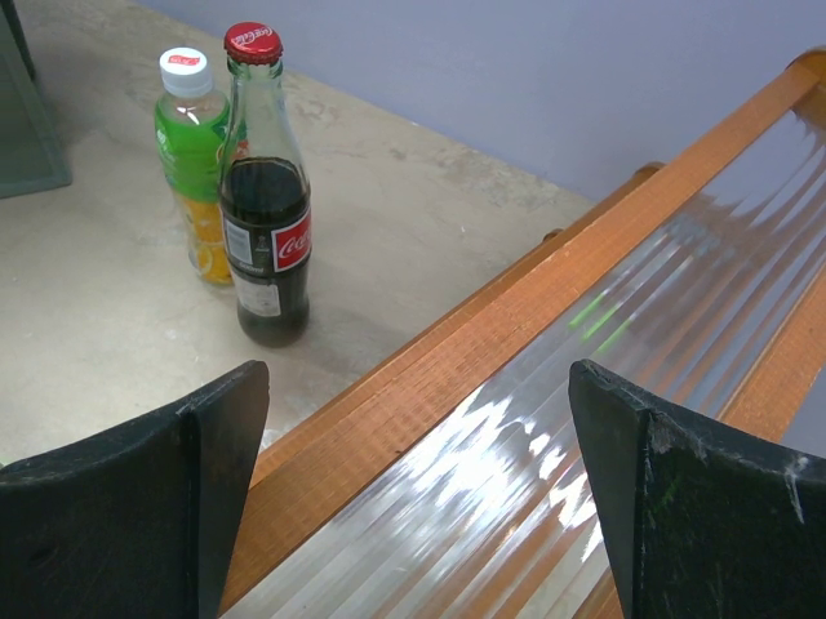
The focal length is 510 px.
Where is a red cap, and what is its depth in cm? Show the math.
Pixel: (251, 41)
Edges: (225, 43), (280, 43)
Apparent size = 280 - 225 = 55 px
Actual size ≈ 2.7 cm
Depth = focal length × actual size / apparent size = 510 × 2.7 / 55 = 25.0 cm
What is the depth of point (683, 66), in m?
0.52
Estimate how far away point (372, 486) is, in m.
0.15
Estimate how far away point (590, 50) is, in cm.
53.8
